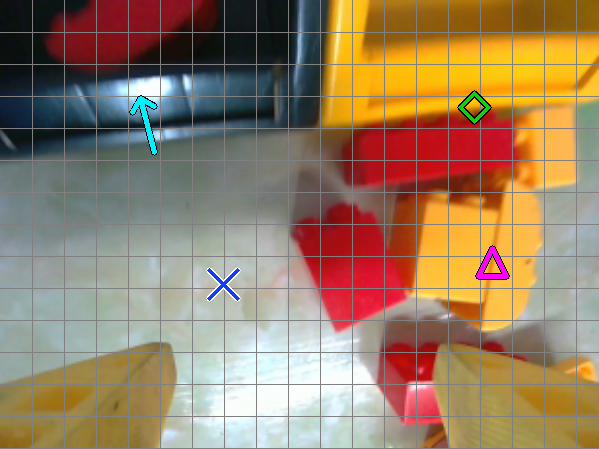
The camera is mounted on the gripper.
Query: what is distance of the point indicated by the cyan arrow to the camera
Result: approx. 0.12m
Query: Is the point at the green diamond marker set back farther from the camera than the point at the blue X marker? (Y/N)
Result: N
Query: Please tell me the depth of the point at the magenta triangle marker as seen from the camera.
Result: approx. 0.15m
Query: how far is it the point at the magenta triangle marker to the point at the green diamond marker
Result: approx. 0.06m
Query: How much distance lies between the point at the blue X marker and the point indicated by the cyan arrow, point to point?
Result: approx. 0.09m
